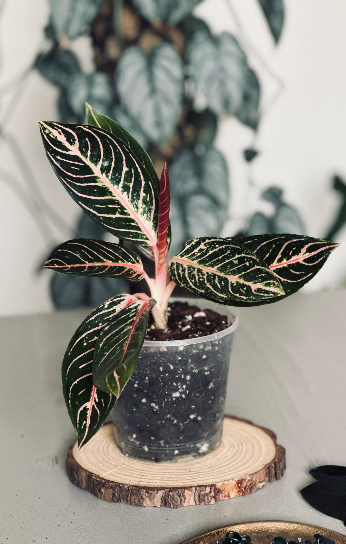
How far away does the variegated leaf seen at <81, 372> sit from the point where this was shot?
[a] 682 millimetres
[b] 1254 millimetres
a
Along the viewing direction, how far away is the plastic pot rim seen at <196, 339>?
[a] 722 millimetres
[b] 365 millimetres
a
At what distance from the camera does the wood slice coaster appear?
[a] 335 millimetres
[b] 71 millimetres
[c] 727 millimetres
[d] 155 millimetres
c
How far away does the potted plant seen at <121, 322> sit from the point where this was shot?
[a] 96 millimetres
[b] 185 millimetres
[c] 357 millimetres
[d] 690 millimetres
d
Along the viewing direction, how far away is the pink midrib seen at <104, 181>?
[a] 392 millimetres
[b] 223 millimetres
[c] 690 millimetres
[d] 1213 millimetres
c
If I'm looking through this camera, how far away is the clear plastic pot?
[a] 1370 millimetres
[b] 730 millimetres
b
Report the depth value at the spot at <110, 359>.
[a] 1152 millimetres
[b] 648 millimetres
b
